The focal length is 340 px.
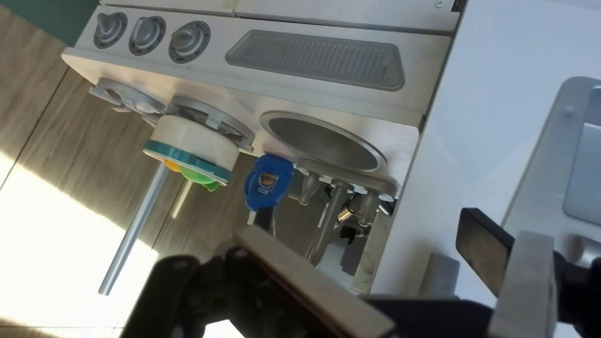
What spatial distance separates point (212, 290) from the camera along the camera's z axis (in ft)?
0.344

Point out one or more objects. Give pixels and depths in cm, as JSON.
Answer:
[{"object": "handle", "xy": [439, 277], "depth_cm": 20.6}]

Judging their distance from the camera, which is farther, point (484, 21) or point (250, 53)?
point (250, 53)

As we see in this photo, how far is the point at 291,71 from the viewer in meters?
0.364

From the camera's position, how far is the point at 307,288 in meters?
0.086

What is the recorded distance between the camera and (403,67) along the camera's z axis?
1.028 ft

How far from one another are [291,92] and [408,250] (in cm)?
20.1

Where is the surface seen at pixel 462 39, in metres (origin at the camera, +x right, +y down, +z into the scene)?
(0.121, -0.099, 0.258)

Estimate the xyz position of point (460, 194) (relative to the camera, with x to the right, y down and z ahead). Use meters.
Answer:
(0.105, 0.015, 0.229)

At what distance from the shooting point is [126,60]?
0.485 metres

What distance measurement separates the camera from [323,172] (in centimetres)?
54.4

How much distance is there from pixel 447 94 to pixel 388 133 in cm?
8.2

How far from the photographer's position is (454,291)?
8.11 inches

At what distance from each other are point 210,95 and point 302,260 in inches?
15.02

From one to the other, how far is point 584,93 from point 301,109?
0.231m

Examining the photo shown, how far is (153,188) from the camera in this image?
0.725 metres

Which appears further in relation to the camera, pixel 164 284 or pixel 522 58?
pixel 522 58

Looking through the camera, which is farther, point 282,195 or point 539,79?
point 282,195
